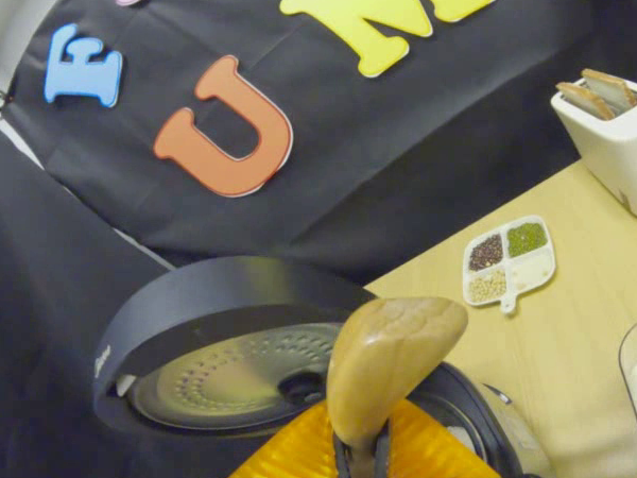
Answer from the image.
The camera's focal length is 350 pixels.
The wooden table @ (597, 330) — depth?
Close to 0.28 m.
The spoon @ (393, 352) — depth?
Close to 0.08 m.
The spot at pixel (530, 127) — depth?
Close to 0.56 m.
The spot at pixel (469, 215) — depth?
Close to 0.69 m.
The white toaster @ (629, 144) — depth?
Close to 0.25 m.
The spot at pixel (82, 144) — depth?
Close to 0.64 m.
